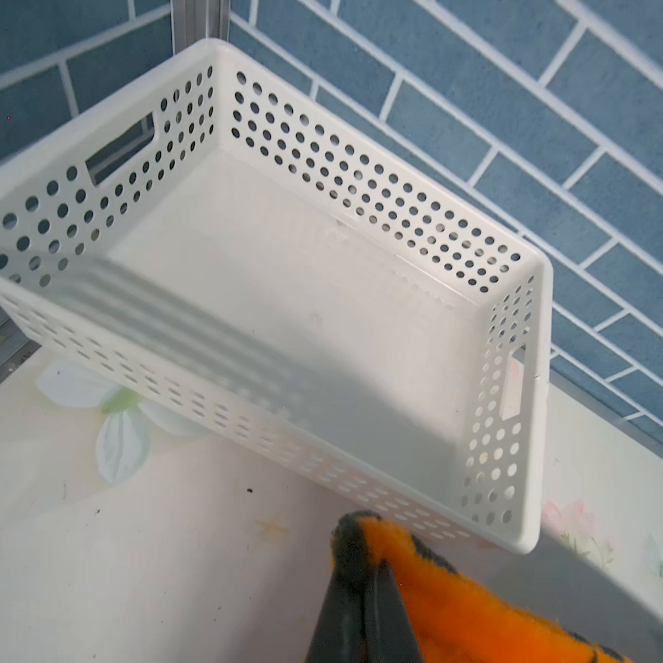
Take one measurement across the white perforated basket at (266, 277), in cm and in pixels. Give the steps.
True span ≈ 34.2 cm
Edges: (36, 144), (545, 403)
Apparent span = √((545 − 36)² + (403 − 144)²) = 571 px
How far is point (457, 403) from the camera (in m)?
0.331
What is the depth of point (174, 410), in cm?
24.2
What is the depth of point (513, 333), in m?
0.317
